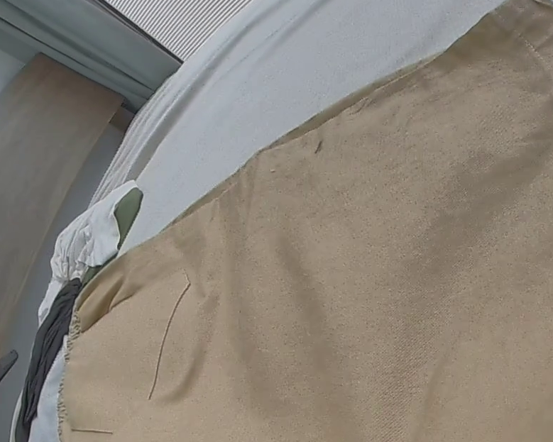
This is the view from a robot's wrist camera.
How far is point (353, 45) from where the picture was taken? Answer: 28.9 cm
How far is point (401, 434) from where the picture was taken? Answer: 8.3 cm
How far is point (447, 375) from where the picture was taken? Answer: 8.2 cm
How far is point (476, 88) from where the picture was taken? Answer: 13.5 cm
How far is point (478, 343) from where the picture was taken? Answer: 8.1 cm
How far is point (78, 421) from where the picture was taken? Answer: 22.0 cm
